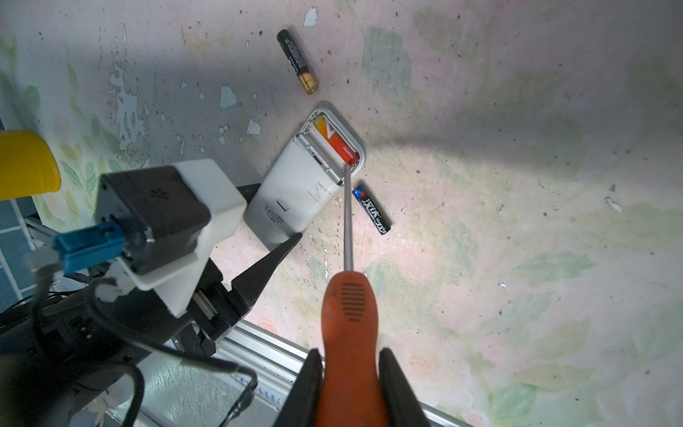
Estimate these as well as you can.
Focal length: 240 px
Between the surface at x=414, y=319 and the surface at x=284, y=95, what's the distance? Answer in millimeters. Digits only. 216
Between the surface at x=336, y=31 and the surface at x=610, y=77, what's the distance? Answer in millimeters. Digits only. 164
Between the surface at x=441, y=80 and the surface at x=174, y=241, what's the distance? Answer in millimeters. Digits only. 174
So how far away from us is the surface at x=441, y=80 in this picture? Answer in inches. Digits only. 6.2
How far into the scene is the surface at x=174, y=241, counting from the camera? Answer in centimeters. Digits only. 9.9
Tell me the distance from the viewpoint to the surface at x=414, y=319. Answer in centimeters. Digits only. 22.2
